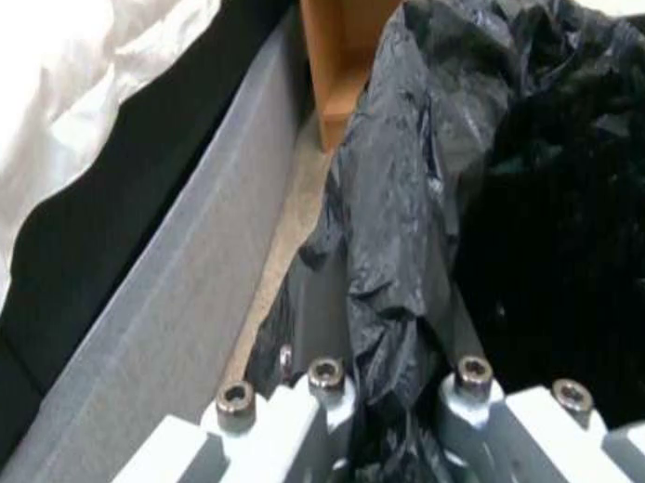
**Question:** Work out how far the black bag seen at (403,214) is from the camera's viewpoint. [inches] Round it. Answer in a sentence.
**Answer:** Measured from the camera, the black bag seen at (403,214) is 4 inches away.

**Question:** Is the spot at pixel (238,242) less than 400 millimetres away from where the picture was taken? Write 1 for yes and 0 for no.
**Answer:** 0

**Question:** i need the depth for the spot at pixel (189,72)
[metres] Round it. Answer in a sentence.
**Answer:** Seen from the camera, the spot at pixel (189,72) lies at a depth of 0.66 metres.

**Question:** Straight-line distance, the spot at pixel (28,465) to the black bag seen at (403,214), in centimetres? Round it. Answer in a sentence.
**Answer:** The real-world distance between the spot at pixel (28,465) and the black bag seen at (403,214) is approximately 41 centimetres.

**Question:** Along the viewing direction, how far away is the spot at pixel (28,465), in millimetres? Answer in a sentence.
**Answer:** Along the camera's viewing axis, the spot at pixel (28,465) is 379 millimetres out.

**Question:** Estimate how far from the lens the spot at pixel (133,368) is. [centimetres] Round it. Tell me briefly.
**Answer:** The depth of the spot at pixel (133,368) is 48 centimetres.

